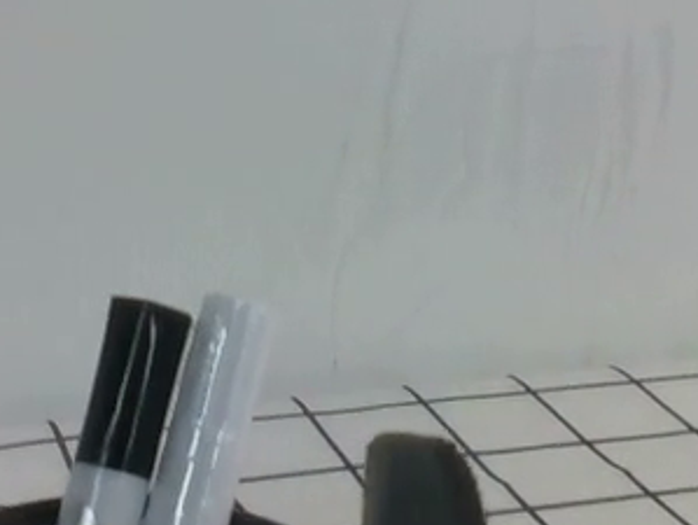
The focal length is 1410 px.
The spot at pixel (x=311, y=463) or the spot at pixel (x=615, y=351): which one is farther away from the camera?
Answer:
spot at pixel (x=615, y=351)
What's the spatial distance between the spot at pixel (x=311, y=463) and the spot at pixel (x=306, y=330)? Use inches. Just the number.
Answer:
2.6
Is the gap between the camera and the spot at pixel (x=306, y=330) smaller than 10 in? Write 1 for yes and 0 for no.
Answer:
0
Estimate depth: the spot at pixel (x=206, y=134). Use inches. Just the number.
Answer:
20.1
Distance of the spot at pixel (x=598, y=192) relative to the spot at pixel (x=587, y=432)? Use inches. Just the number.
Answer:
4.0
The spot at pixel (x=598, y=192) — depth? Use inches. Just the number.
Answer:
23.1
depth from camera for the spot at pixel (x=587, y=432)
Use inches. Just the number.
Answer:
21.6
